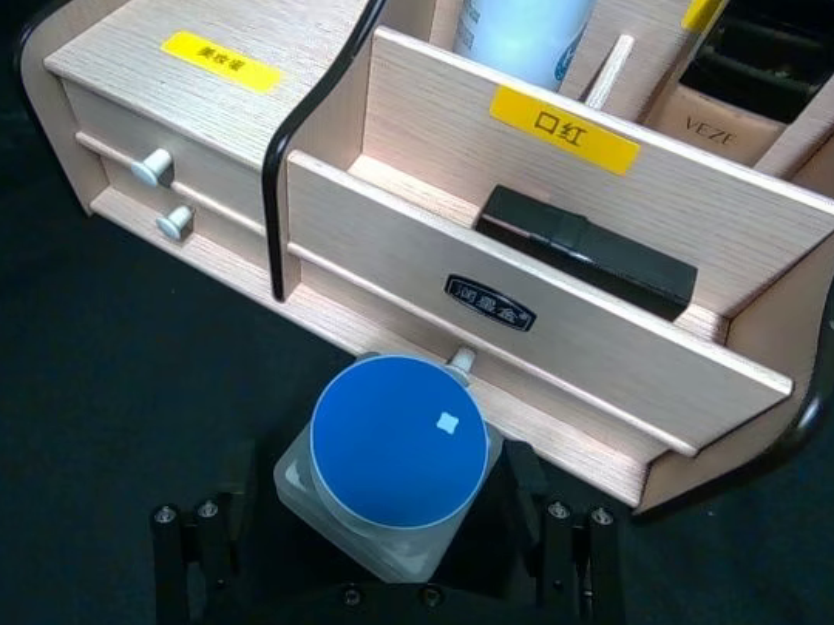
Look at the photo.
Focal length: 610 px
Not the length, the width: how wide is the blue-lidded jar at 393,456, in metres? Reply in plain English. Maybe 0.053 m.
Figure out whether the blue-lidded jar at 393,456 or the metal handle at 462,361 is nearer the camera. Reply in plain English. The blue-lidded jar is the nearer one.
